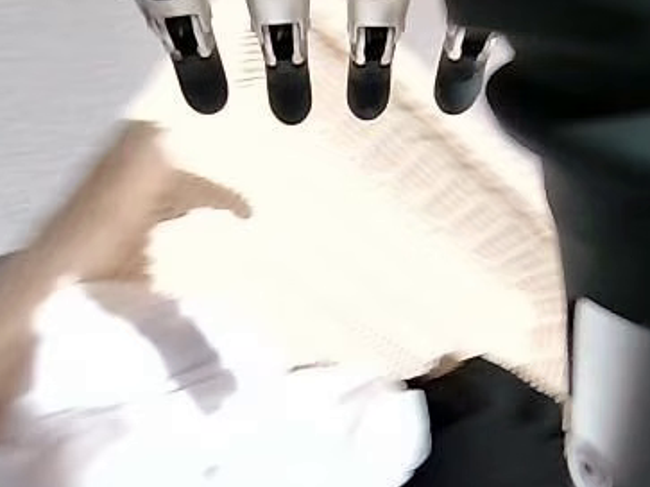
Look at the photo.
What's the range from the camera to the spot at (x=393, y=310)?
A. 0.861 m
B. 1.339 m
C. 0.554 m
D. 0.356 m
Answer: D
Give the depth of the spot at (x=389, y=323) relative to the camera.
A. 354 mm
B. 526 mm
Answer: A
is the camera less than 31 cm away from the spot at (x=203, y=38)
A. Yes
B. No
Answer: A
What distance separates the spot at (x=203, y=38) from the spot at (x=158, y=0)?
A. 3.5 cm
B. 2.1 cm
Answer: B
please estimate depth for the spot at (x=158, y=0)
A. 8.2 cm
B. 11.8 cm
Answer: B
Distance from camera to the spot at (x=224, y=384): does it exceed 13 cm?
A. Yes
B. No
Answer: A
